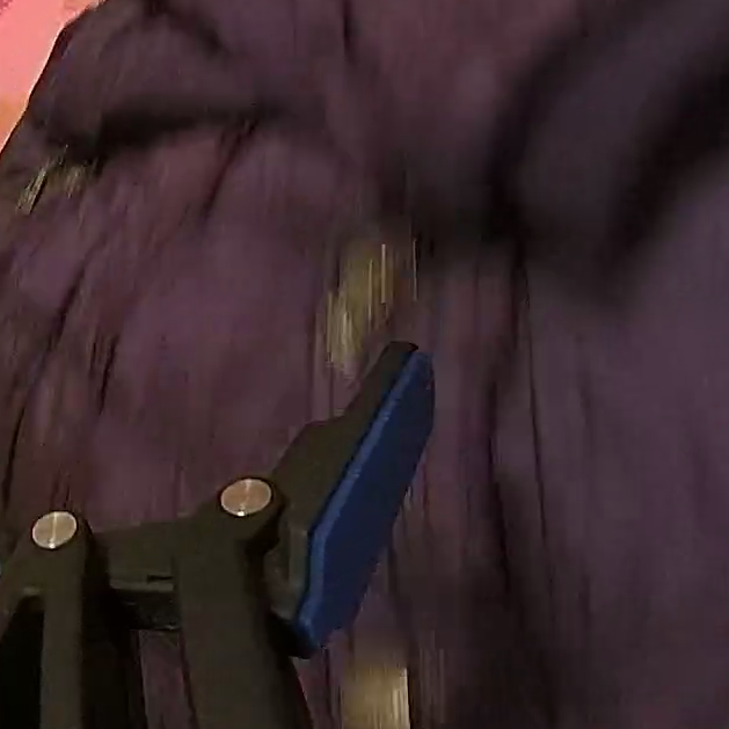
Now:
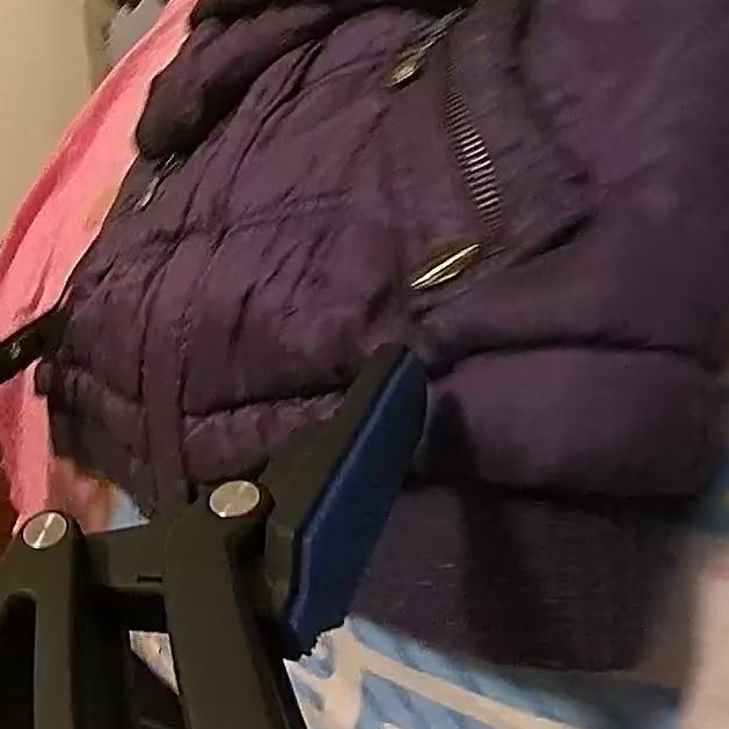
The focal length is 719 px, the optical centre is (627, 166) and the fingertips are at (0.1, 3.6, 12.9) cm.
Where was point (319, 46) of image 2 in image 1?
[243, 141]
